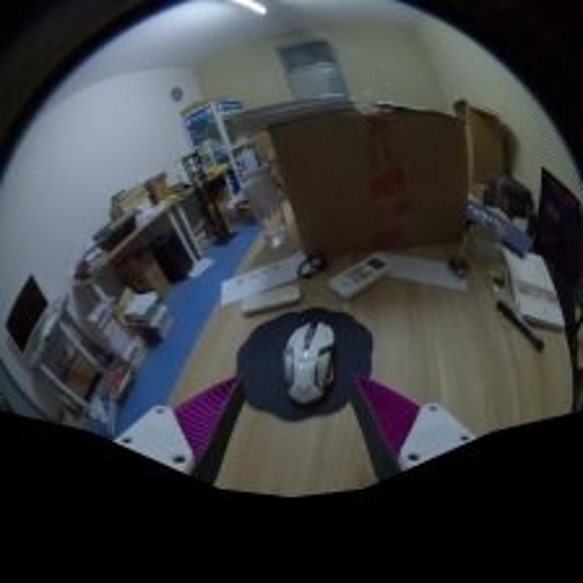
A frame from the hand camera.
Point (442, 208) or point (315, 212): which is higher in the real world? point (315, 212)
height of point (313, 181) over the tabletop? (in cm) 18.4 centimetres
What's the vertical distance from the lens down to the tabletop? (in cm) 29.9 centimetres
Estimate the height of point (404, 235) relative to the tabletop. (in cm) 3.2 centimetres
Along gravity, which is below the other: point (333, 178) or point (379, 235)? point (379, 235)
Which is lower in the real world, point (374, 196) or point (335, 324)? point (335, 324)
